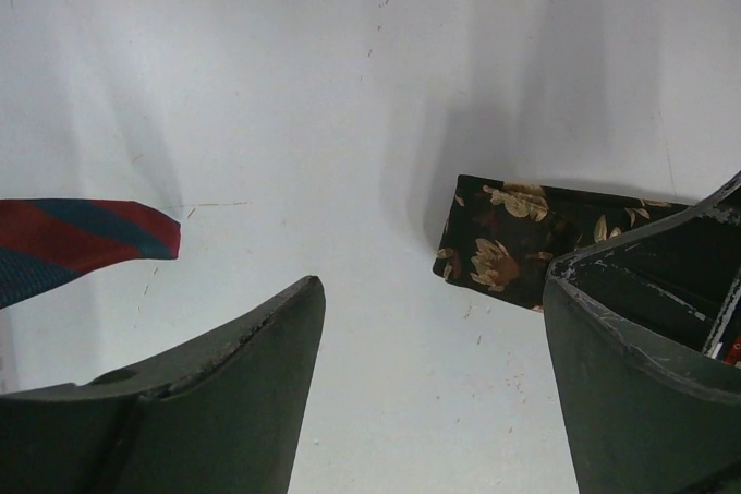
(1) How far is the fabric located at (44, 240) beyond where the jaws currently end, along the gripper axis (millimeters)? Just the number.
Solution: 21
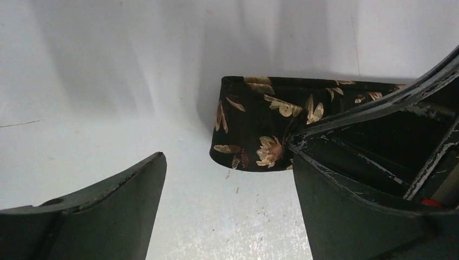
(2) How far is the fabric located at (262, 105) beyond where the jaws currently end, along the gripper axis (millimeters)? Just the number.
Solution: 30
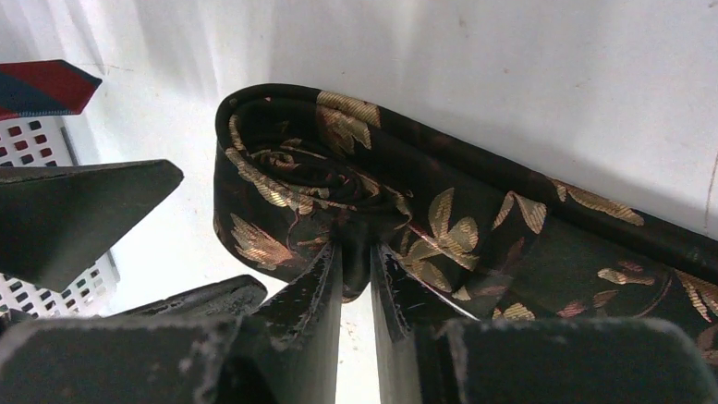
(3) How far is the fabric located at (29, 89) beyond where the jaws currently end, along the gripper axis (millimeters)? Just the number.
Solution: 112
